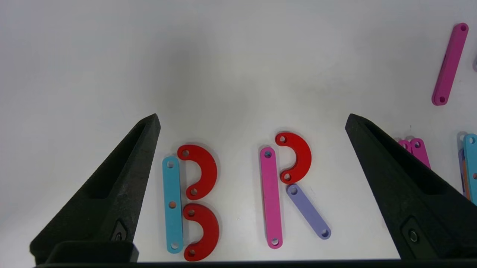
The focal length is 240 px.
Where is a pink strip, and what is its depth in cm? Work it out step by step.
Position in the image: (267, 153)
Opposite edges: (267, 147), (275, 248)
Size in pixels = sqrt((275 - 267)^2 + (248 - 147)^2) = 101 px
Real size: about 13.2 cm
Distance = focal length * real size / size in pixels = 240 * 13.2 / 101 = 31.4 cm
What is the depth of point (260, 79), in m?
0.328
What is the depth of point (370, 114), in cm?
33.7
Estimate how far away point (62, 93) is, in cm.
30.8
